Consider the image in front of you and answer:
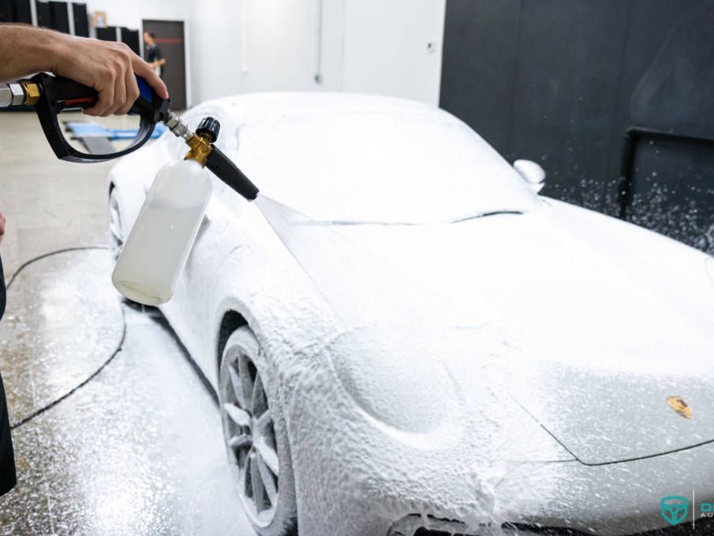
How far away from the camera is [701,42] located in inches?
141

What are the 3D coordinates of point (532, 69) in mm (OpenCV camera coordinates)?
(1386, -1559, 4869)

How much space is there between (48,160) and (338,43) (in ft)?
12.3

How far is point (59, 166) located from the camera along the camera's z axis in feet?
23.3

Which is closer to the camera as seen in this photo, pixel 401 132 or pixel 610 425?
pixel 610 425

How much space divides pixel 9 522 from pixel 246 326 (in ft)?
2.78

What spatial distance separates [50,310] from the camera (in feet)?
10.2

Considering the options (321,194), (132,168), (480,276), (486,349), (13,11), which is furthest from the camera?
(13,11)

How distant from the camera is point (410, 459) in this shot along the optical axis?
112cm

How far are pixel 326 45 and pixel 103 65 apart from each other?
24.3 ft

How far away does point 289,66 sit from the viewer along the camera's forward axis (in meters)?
8.97

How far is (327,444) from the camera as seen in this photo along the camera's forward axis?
3.95ft

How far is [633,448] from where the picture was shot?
1192mm

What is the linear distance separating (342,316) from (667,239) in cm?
143

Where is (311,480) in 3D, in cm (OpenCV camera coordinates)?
(-9, 43, 125)

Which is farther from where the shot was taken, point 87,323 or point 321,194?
point 87,323

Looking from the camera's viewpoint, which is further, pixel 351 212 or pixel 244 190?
pixel 351 212

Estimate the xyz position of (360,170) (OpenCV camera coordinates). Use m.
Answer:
(0.01, -0.33, 2.09)

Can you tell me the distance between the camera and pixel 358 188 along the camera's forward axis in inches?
79.3

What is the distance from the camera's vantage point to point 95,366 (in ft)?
8.33

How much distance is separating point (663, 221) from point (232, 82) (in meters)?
9.55

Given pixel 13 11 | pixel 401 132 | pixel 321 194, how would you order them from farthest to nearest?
pixel 13 11 → pixel 401 132 → pixel 321 194

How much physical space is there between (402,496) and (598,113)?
395 centimetres
